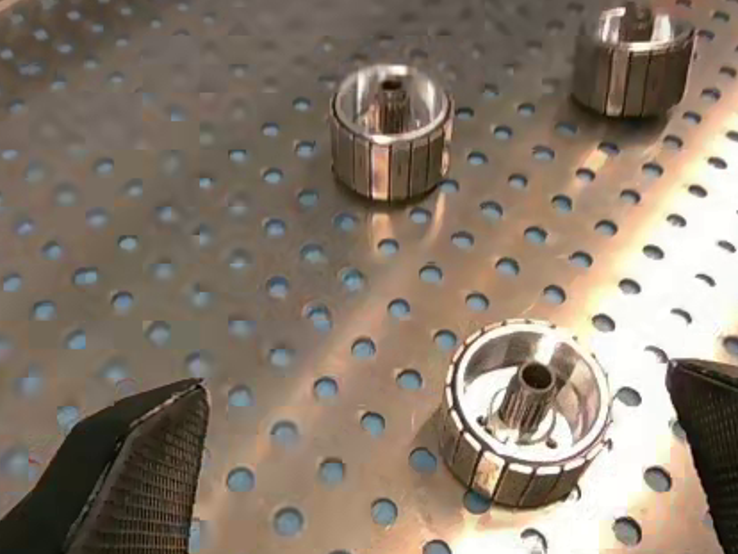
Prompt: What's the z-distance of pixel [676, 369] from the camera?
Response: 10.7 centimetres

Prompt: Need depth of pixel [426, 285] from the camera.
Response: 23.2 centimetres

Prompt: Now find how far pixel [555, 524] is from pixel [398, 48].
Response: 20.9 centimetres

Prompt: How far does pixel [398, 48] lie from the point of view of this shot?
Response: 30.7 centimetres

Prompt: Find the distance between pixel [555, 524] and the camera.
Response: 18.4 centimetres

